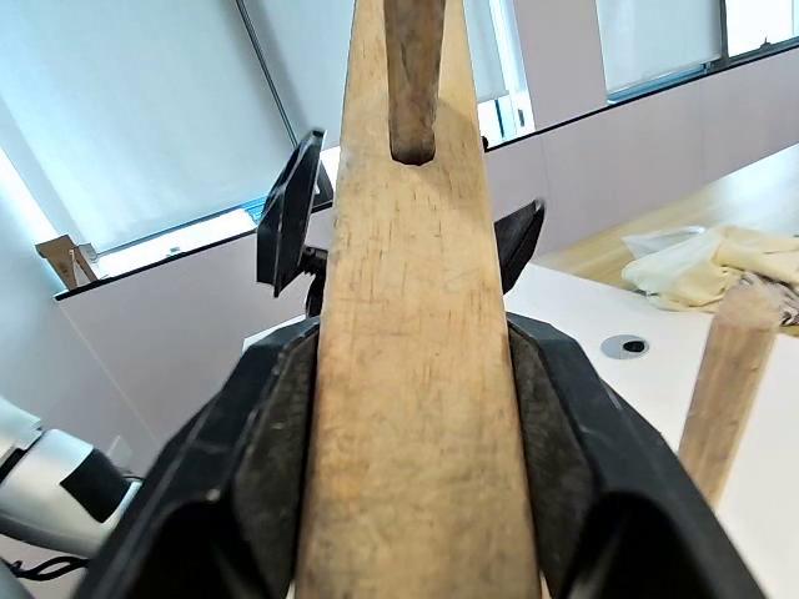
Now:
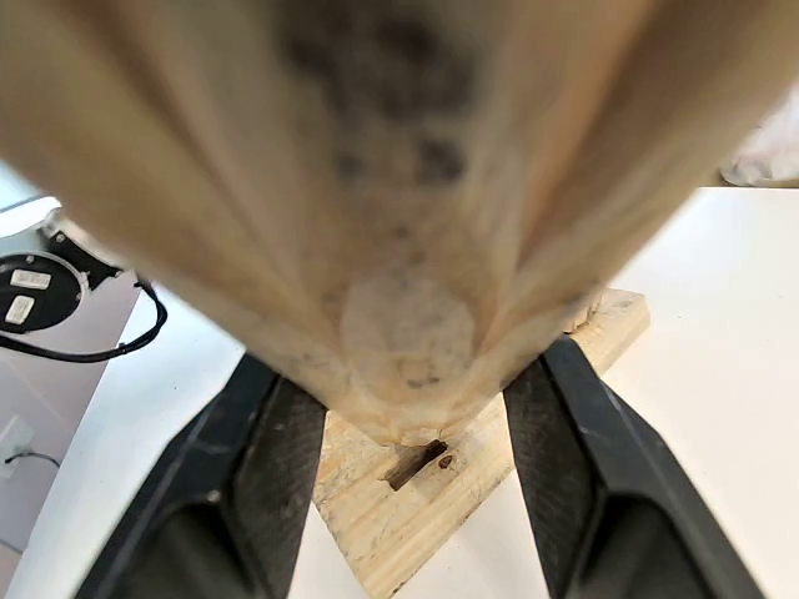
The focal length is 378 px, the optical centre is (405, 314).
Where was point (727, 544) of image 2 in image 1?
on the gripper
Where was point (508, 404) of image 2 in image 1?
on the gripper
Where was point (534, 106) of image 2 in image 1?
out of view
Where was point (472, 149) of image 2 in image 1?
out of view
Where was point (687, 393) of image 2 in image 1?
out of view
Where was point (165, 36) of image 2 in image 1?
out of view
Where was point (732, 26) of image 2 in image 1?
out of view
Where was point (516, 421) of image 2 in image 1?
on the gripper
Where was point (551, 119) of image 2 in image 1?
out of view
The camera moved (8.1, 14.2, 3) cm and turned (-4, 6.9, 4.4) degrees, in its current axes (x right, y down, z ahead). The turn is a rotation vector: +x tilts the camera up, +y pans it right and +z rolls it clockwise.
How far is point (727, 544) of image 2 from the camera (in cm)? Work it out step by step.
Match in image 1: it moves with the camera, so can't triangulate
Estimated depth ≈ 5.0 cm
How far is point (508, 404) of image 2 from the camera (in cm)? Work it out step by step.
Match in image 1: it moves with the camera, so can't triangulate
Estimated depth ≈ 8.2 cm
